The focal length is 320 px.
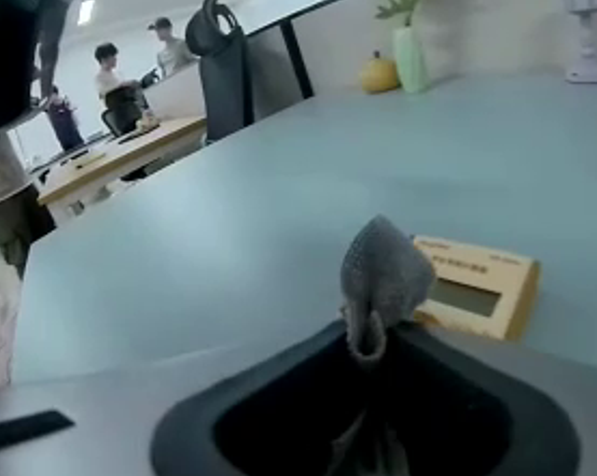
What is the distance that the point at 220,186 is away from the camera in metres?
0.455

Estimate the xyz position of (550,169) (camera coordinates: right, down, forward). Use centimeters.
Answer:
(20.2, -4.7, 20.8)

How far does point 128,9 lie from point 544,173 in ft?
21.028

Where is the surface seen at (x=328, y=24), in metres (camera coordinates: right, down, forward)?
(0.058, -0.554, 0.734)

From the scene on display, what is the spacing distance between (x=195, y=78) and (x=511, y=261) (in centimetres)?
160.5

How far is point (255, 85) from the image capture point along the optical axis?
3.708 feet

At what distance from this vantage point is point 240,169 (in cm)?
49.0

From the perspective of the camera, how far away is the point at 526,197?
0.197 m

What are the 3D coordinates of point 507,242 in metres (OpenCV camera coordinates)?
(0.124, 0.008, 0.173)

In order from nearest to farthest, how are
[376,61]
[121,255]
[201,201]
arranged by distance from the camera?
[121,255], [201,201], [376,61]

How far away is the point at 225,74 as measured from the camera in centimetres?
93.6

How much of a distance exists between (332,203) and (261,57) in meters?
0.923

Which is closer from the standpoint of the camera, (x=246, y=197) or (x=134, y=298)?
(x=134, y=298)

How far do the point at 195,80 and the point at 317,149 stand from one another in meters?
1.279

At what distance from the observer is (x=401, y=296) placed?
104mm

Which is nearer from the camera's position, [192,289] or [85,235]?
[192,289]

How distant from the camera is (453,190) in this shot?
24.2 centimetres

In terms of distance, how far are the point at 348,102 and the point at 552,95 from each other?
0.426 m

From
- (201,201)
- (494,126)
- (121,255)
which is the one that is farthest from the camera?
(201,201)

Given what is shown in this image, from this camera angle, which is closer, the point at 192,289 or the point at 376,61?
the point at 192,289

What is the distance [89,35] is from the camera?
15.923 feet

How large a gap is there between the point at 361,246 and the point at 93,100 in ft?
22.760

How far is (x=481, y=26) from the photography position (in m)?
0.462
